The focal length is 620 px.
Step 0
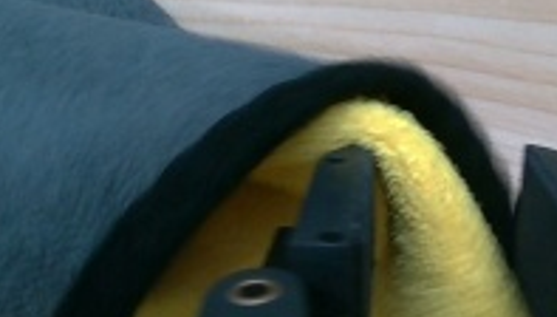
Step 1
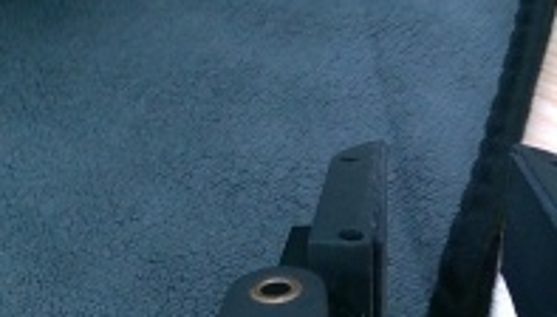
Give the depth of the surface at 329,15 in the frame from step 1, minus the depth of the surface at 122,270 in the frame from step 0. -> 100 mm
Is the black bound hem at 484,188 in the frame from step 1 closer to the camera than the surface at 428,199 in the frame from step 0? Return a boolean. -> false
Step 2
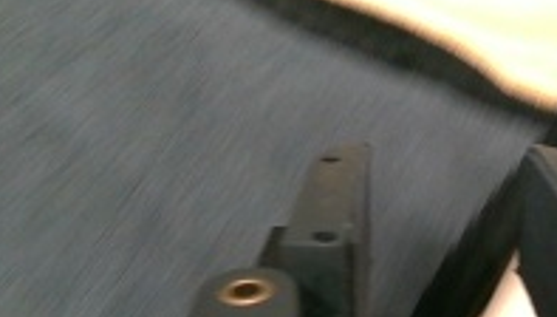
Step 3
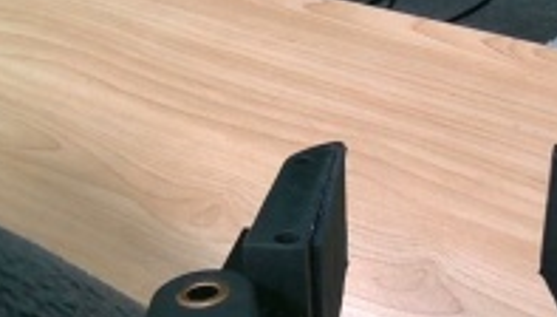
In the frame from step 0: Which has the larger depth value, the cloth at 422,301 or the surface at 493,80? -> the surface at 493,80
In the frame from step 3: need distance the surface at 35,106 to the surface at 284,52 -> 144 mm
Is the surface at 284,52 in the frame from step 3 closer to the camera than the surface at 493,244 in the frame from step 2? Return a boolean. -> false
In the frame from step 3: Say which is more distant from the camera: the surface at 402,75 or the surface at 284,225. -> the surface at 402,75
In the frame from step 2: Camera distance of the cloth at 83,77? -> 166 mm
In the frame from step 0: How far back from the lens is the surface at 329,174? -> 92 mm
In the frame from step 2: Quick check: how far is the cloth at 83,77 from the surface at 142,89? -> 16 mm
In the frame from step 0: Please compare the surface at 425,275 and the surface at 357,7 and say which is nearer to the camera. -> the surface at 425,275
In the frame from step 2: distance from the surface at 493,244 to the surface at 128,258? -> 68 mm
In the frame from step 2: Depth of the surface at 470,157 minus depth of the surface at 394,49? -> -36 mm
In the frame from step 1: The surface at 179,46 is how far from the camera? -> 200 mm
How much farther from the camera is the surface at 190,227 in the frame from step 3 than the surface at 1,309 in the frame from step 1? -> 154 mm
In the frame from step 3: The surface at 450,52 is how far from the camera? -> 339 mm
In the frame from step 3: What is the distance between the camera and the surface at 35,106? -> 383 mm
